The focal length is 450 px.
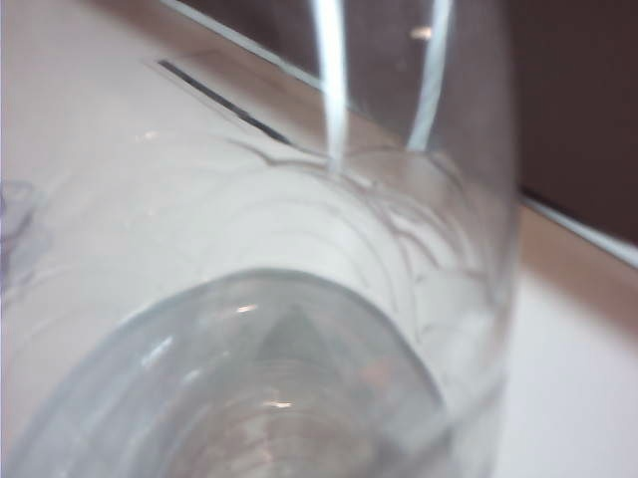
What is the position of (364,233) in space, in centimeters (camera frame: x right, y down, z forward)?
(3.4, -0.3, 38.6)

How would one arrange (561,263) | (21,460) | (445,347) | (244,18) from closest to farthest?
(21,460) < (445,347) < (561,263) < (244,18)

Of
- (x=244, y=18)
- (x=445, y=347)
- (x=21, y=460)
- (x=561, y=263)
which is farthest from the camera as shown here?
(x=244, y=18)

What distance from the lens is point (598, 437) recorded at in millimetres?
282

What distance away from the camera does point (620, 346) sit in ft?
1.148

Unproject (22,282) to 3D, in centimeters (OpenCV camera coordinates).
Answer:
(-18.6, 2.8, 28.1)

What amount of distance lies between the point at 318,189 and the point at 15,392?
0.273m

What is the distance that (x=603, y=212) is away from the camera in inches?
17.02

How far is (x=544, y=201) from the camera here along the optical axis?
49.4 cm

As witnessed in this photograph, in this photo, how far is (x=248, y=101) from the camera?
1.759 ft

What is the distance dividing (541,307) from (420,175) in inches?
7.14

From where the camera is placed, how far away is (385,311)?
32.4 cm

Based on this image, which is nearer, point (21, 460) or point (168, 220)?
point (21, 460)

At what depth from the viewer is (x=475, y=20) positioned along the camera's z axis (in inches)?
17.34

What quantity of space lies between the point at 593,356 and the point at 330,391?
0.207 metres

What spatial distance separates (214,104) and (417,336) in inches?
13.69

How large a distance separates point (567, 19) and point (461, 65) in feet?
0.358

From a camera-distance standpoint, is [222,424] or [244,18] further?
[244,18]

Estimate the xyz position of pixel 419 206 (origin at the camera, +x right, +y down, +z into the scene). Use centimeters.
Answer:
(9.1, -3.0, 43.5)

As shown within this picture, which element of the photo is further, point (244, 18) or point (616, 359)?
point (244, 18)

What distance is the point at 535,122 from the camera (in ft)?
1.436

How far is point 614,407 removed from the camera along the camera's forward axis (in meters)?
0.303

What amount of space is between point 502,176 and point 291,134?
0.758ft
